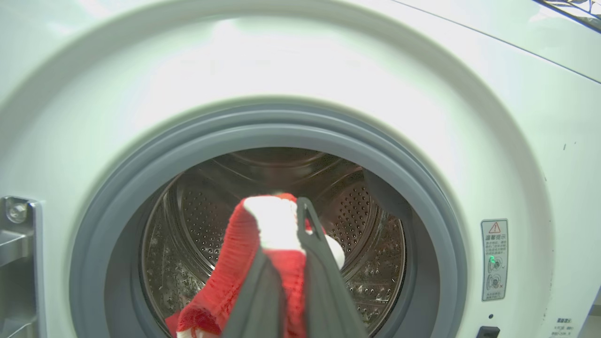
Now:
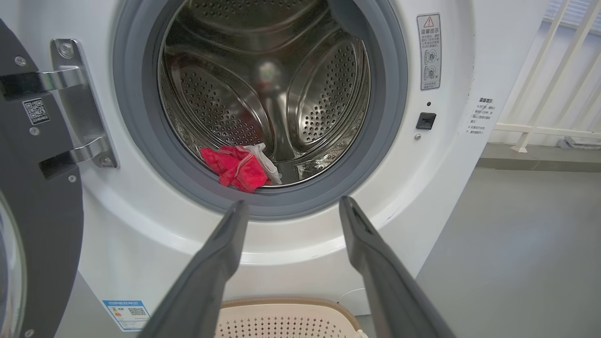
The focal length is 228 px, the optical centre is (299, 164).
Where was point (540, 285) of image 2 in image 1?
out of view
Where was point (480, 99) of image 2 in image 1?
[557, 320]
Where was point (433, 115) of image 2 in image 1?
[496, 330]
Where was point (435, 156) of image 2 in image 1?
out of view
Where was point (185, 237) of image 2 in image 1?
out of view
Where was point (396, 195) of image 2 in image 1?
out of view
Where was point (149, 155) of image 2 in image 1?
out of view
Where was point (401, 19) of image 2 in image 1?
[462, 223]
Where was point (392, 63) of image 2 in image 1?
[449, 271]
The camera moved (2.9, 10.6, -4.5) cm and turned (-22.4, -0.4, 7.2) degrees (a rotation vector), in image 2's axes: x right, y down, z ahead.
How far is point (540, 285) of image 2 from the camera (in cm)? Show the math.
In image 1: out of view, so can't triangulate
Estimated depth ~ 56.9 cm
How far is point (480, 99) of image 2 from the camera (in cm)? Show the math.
In image 1: (557, 320)
Lens distortion: too large to triangulate
Estimated depth ~ 25.8 cm
